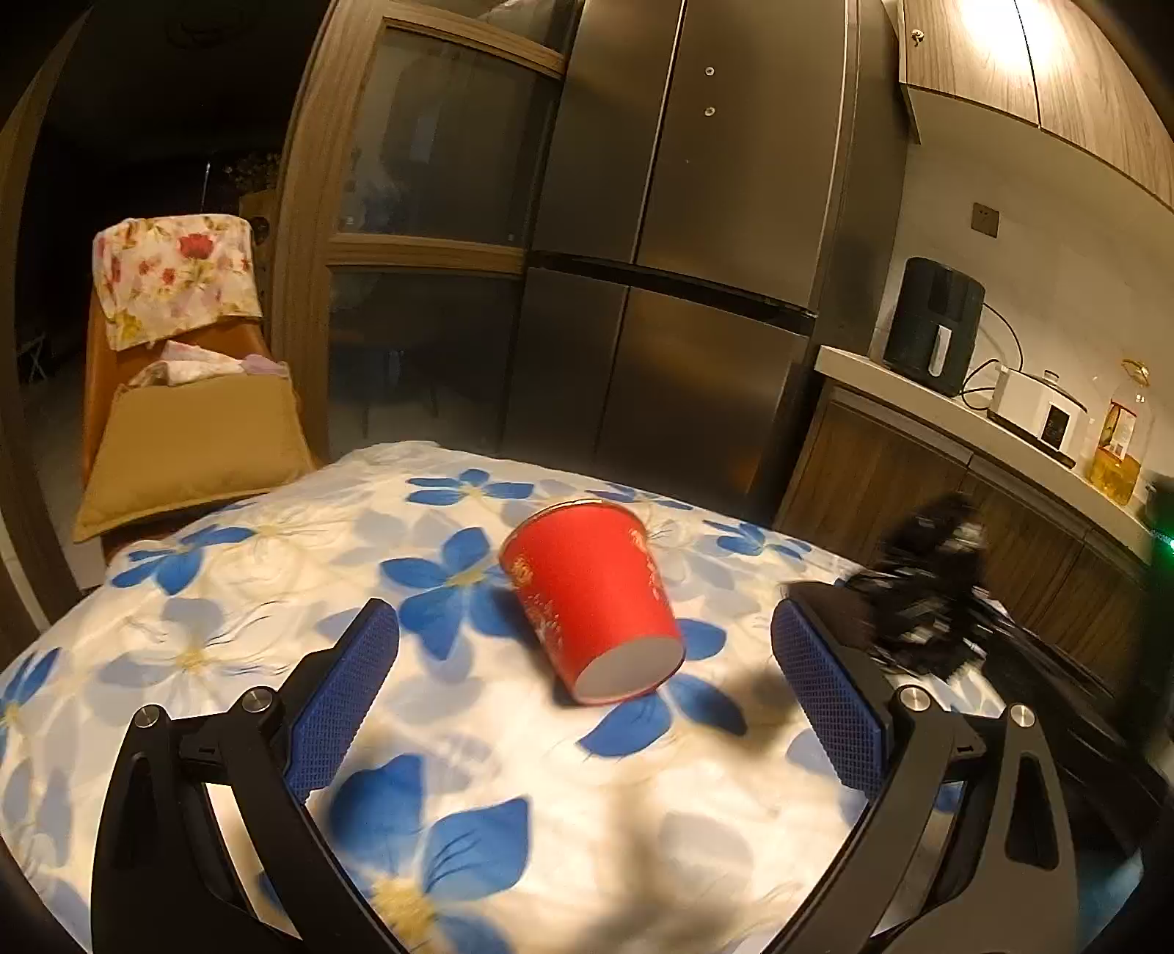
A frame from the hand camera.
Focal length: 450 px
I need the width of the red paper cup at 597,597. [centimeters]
My estimate is 6.1 centimeters.
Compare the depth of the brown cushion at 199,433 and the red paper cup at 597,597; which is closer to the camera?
The red paper cup is nearer.
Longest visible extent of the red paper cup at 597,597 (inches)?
Around 3.8 inches, longest side.
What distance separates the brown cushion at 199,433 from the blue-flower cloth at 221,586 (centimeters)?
Straight line: 51.0 centimeters.
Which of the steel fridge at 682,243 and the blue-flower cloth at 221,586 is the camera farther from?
My answer is the steel fridge.
